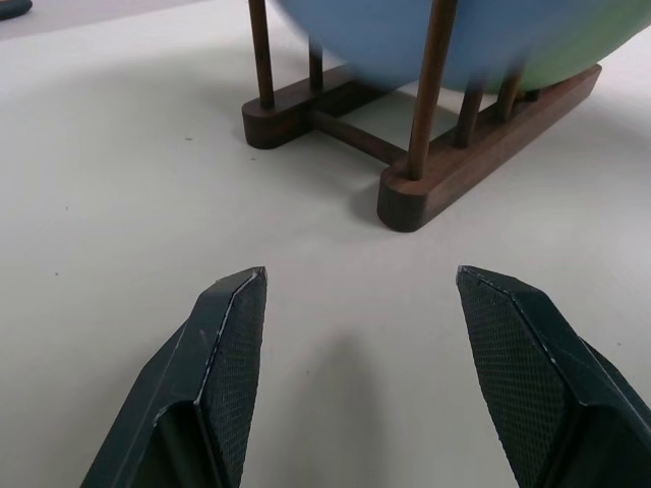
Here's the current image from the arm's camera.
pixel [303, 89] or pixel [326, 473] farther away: pixel [303, 89]
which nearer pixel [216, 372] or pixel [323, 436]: pixel [216, 372]
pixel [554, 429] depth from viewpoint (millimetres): 62
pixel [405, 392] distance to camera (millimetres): 120
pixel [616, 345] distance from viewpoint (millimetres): 133
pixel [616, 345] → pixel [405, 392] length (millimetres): 76
